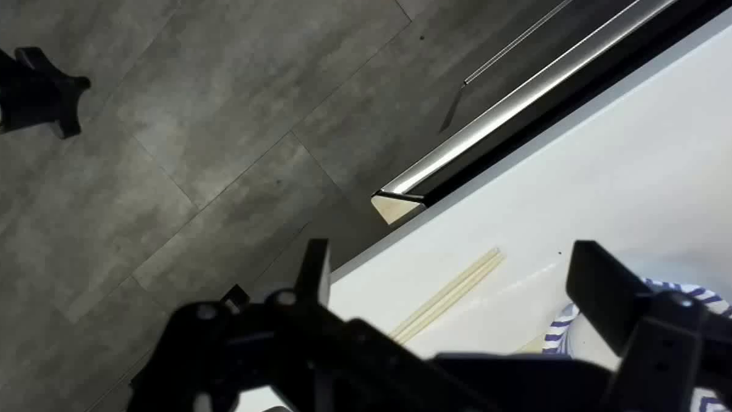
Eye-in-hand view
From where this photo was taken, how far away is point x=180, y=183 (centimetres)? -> about 152.1 cm
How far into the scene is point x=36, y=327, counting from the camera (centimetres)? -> about 198.5 cm
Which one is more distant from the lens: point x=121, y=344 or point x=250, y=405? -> point x=121, y=344
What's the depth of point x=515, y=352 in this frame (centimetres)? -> about 41.5 cm
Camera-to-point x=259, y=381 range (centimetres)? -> about 11.5 cm
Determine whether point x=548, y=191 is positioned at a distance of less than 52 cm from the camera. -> yes
